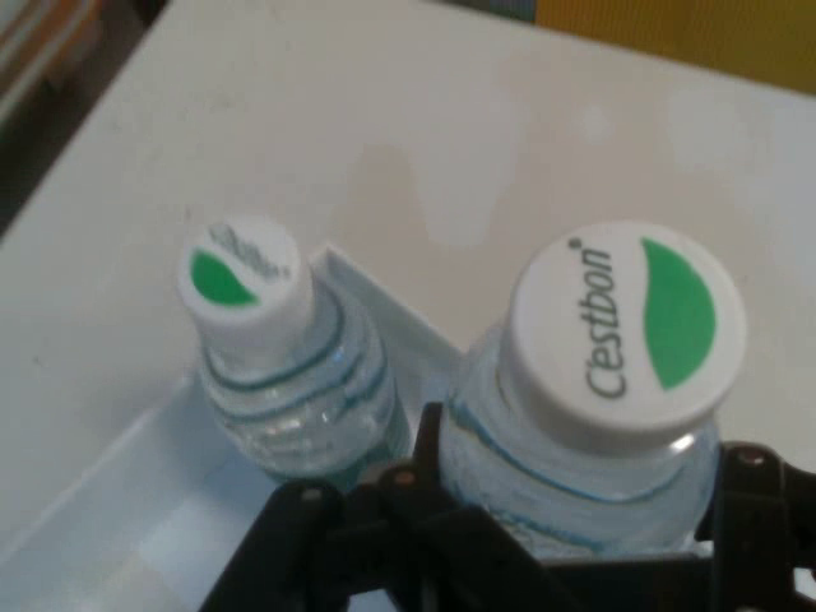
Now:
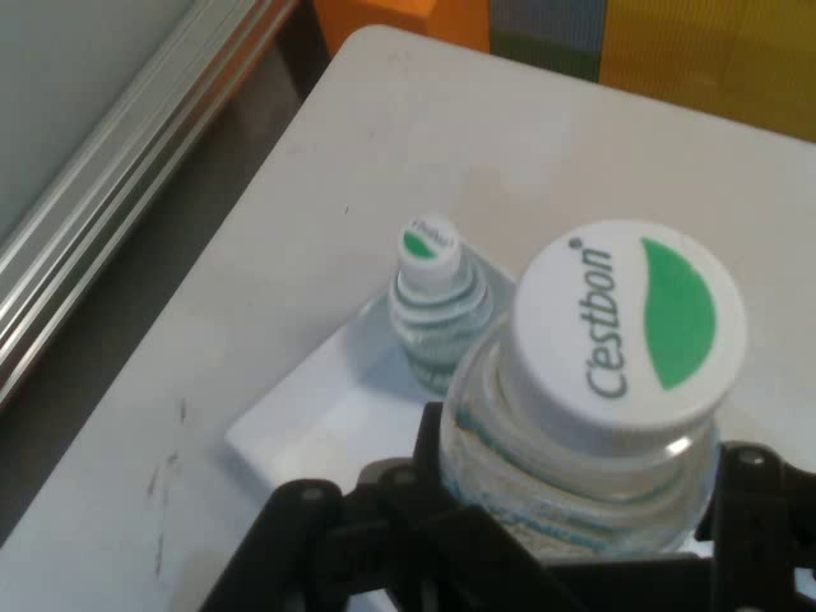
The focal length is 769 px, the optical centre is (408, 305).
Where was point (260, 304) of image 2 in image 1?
[53, 365]
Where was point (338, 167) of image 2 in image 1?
[175, 161]
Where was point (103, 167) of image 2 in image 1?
out of view
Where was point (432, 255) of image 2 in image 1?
[252, 298]
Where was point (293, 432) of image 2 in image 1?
[88, 577]
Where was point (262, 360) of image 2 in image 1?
[50, 454]
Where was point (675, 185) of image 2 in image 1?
[645, 171]
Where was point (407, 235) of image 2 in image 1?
[198, 259]
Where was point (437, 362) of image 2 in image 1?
[300, 470]
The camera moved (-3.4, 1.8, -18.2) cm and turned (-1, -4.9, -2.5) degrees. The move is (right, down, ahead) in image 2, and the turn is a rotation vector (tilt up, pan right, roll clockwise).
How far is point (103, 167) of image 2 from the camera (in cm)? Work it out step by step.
Match in image 1: out of view, so can't triangulate
Depth by eye ~ 72.5 cm
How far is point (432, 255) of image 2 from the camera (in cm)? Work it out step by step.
Match in image 1: (252, 298)
Lens distortion: small
With the camera's turn undone = (252, 298) rotated by (1, 4.9, 2.5) degrees = (320, 279)
Parallax in x = 320 - 432 = -112 px
Pixels from centre = 320 - 408 = -88 px
Depth = (focal length * move right - pixels from centre * move ahead) / parallax = (769 * (-3.4) - (-88) * (-18.2)) / (-112) = (-2614.6 - 1601.6) / (-112) = -4216.2 / (-112) = 37.6 cm
